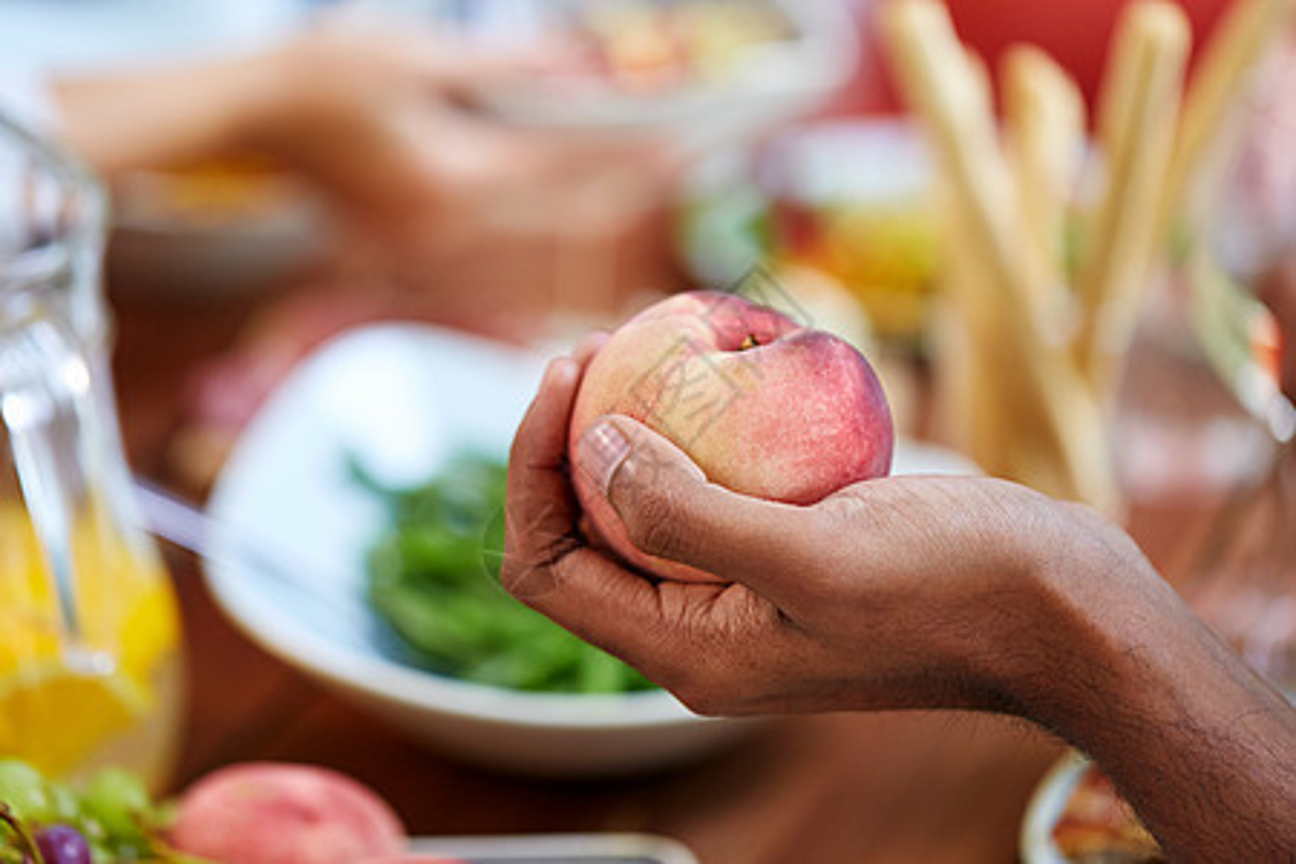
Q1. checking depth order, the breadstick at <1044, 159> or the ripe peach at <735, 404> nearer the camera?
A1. The ripe peach

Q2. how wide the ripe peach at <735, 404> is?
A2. 73 millimeters

